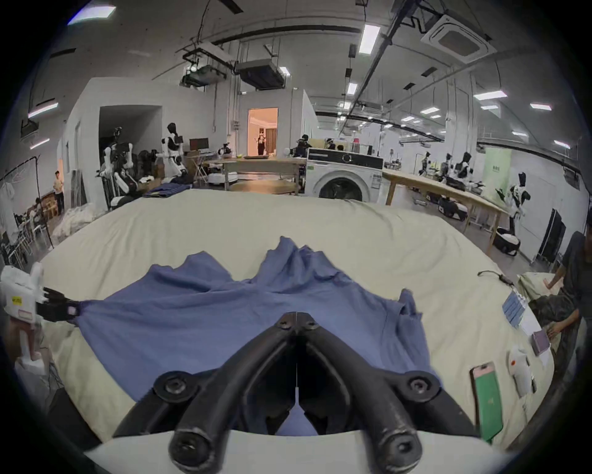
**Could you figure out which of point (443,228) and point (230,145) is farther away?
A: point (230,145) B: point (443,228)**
A

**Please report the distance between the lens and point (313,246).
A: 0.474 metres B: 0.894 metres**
A

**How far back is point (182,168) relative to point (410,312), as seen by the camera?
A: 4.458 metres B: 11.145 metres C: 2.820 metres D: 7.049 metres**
C

